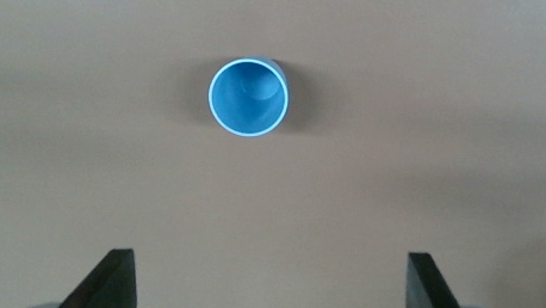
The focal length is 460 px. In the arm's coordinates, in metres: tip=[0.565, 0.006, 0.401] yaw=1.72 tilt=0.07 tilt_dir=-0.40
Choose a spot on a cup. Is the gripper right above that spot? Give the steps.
Cup: at (248, 96)
Where the gripper would land: (305, 86)
Gap right in the image ≈ -0.070 m
Gap up in the image ≈ -0.013 m
Image right, in the arm's axes = (cos(yaw), sin(yaw)) = (cos(1.72), sin(1.72)) = (-0.149, 0.989)
Image up, in the arm's axes = (-sin(yaw), cos(yaw)) = (-0.989, -0.149)
Move = gap right × image right + gap up × image up = -0.070 × (-0.149, 0.989) + (-0.013) × (-0.989, -0.149) = (0.023, -0.067) m
New position = tip + move = (0.565, 0.006) + (0.023, -0.067) = (0.588, -0.061) m
Distance to move = √(0.023² + (-0.067)²) = 0.071 m
Lined up (within 0.02 m)? 0.071 ≥ 0.02, so no
